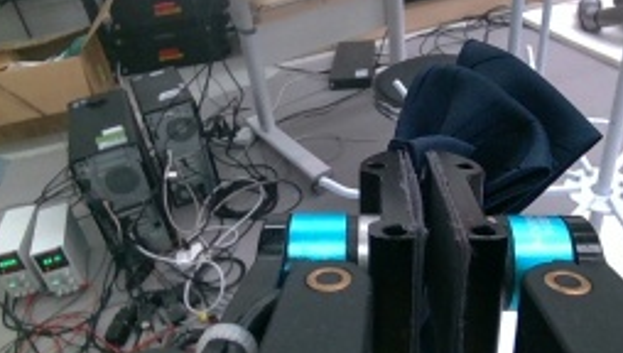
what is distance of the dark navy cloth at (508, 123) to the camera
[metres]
0.144 metres
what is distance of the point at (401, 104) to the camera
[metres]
1.191 metres
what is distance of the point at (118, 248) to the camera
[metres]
1.440 metres
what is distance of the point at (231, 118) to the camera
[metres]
2.107 metres
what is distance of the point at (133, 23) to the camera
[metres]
2.502 metres
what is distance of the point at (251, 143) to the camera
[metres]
1.973 metres
